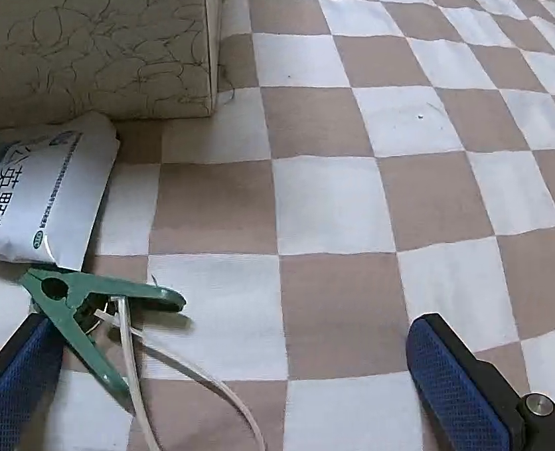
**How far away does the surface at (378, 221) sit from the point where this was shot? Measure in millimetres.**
133 millimetres

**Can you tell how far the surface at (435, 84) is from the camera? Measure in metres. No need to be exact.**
0.17 metres

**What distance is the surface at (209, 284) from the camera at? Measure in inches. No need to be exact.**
5 inches

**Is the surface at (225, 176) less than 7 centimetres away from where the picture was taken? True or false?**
false

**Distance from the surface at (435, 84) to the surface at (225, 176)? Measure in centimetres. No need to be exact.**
11 centimetres

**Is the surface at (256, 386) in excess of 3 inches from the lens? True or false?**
true

